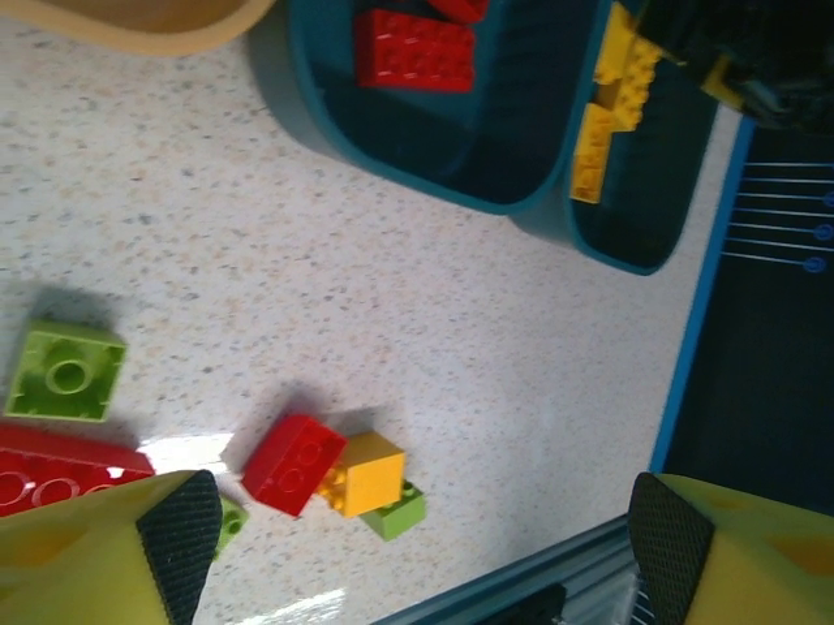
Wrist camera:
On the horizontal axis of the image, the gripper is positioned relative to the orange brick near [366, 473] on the right.
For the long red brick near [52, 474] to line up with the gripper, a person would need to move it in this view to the right.
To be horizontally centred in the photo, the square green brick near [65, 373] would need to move right.
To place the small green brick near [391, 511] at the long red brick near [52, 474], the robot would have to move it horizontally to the left in the image.
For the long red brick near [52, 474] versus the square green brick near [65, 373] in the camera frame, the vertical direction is down.
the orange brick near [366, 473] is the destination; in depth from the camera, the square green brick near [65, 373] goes farther
